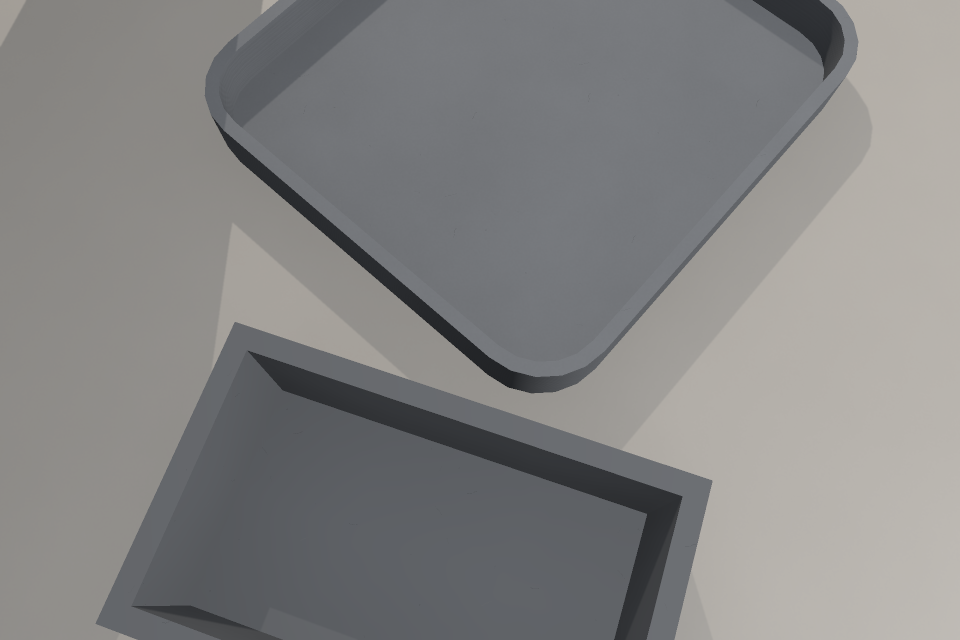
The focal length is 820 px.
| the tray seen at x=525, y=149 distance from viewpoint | 30.6 cm. |
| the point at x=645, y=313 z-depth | 28.9 cm. |
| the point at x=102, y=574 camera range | 25.8 cm. |
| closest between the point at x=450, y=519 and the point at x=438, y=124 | The point at x=450, y=519. |
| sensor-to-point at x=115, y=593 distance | 20.9 cm. |
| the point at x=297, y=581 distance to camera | 25.5 cm. |
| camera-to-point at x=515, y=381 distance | 27.0 cm. |
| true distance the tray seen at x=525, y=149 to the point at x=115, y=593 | 19.9 cm. |
